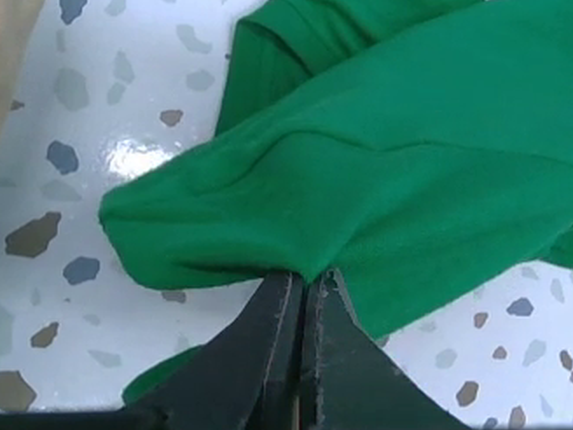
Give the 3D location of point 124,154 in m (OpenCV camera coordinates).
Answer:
(-0.074, -0.029, 0.323)

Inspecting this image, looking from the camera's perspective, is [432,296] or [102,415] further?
[432,296]

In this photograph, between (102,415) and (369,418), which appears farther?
(369,418)

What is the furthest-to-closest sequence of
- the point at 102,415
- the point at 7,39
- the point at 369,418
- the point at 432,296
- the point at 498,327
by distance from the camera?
the point at 498,327 → the point at 432,296 → the point at 7,39 → the point at 369,418 → the point at 102,415

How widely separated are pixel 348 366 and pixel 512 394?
0.340 m

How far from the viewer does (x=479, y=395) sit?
38.7 centimetres

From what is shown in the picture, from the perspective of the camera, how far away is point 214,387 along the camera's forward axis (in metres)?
0.085

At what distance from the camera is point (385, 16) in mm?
348

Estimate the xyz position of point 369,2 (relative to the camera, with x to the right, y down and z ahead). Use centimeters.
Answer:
(4.3, -11.1, 34.7)

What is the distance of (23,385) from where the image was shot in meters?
0.306

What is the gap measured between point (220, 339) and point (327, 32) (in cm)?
26.3

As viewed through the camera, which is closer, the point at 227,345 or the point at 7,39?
the point at 227,345

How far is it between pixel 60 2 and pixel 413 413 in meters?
0.292

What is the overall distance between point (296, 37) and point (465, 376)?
21.0cm

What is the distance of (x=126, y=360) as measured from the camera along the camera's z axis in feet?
1.052

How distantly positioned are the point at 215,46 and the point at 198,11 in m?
0.019

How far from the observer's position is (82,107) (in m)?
0.317

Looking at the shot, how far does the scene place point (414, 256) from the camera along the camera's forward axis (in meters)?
0.220

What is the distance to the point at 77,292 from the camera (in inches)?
12.37

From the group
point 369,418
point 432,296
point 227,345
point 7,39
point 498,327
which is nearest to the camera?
point 369,418

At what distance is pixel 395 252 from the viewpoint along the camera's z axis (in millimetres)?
215

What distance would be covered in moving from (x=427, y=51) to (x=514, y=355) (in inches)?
7.50

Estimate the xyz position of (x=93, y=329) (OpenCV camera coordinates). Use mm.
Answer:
(-85, 50, 316)
